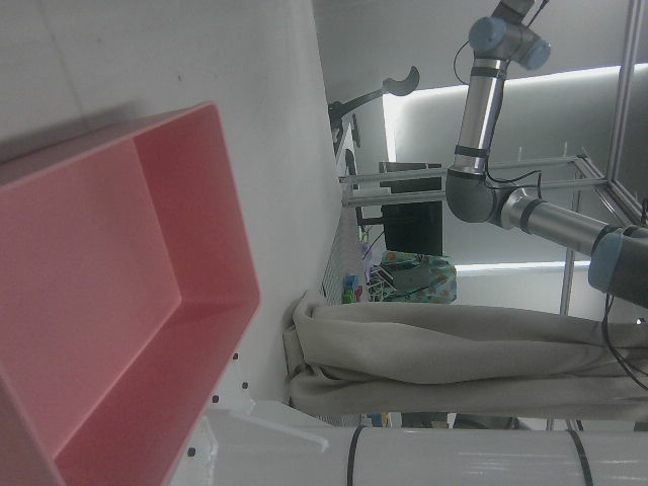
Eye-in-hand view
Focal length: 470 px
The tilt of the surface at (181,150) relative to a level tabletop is 89°.
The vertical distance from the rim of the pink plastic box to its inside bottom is 10.0 cm.
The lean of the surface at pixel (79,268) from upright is 89°.
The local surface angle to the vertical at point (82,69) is 90°.
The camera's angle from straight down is 78°.
